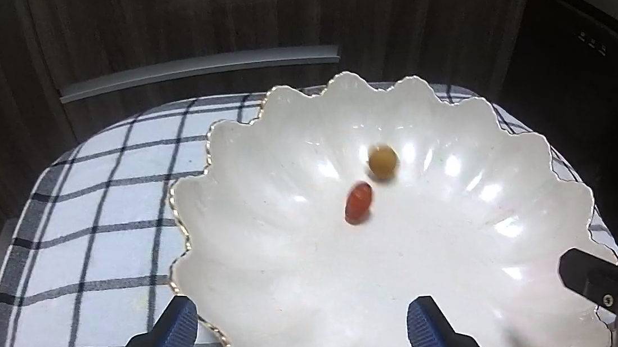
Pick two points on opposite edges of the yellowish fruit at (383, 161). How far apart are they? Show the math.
Actual size ≈ 3.1 cm
Endpoints: (383, 144), (383, 181)
Size in the image = 181 − 144 = 37 px
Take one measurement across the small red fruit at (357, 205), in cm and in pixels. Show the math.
Actual size ≈ 3.3 cm
Endpoints: (353, 225), (363, 181)
Size in the image = √((363 − 353)² + (225 − 181)²) = 45 px
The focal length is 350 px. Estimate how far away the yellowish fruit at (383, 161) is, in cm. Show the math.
Distance = focal length × actual size / size in the image = 350 × 3.1 / 37 = 29.3 cm
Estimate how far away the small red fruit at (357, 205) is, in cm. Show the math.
Distance = focal length × actual size / size in the image = 350 × 3.3 / 45 = 25.7 cm
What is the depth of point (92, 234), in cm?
24.7
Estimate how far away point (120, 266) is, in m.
0.229
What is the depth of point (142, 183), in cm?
28.7
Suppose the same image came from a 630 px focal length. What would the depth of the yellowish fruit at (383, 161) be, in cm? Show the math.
Distance = focal length × actual size / size in the image = 630 × 3.1 / 37 = 52.8 cm
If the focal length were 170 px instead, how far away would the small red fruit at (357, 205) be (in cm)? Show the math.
Distance = focal length × actual size / size in the image = 170 × 3.3 / 45 = 12.5 cm
